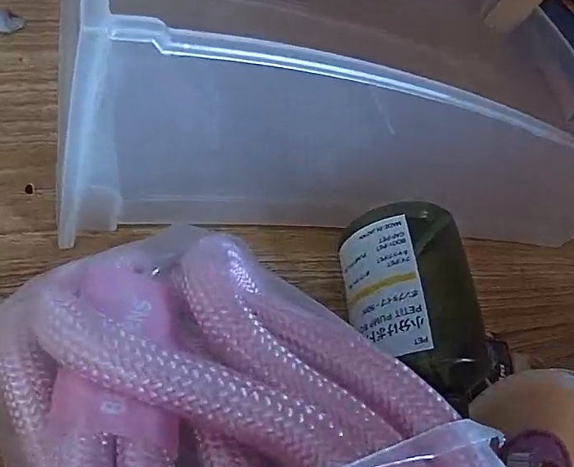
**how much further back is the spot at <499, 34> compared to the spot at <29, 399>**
21.1 cm

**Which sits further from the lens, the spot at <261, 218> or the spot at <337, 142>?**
the spot at <261, 218>

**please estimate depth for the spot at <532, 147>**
16.0 cm

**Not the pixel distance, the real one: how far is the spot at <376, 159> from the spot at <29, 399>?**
12.0 cm

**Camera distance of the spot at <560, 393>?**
12.1 cm

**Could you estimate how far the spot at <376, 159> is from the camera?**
15.6 cm

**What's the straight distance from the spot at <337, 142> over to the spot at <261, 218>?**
3.9 cm

